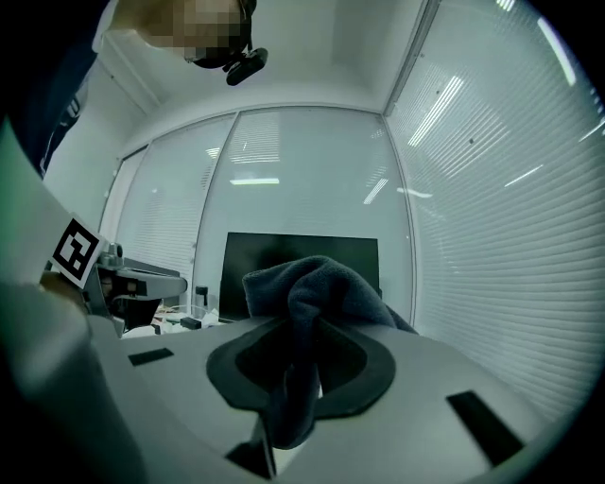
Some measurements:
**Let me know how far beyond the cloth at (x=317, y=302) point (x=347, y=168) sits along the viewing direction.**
0.732 m

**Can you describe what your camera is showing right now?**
A dark bluish-grey cloth is at the gripper in front of me, with a dark screen behind it. The room has pale walls and large glass panels with blinds, and a person wearing something dark on their head leans in at the top left. A black-and-white square marker and some equipment are visible on the left.

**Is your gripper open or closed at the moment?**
It looks closed on the dark cloth.

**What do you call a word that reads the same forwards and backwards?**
A palindrome

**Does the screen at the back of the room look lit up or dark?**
The screen looks dark.

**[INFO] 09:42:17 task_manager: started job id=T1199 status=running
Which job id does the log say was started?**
T1199

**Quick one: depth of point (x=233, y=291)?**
0.503 m

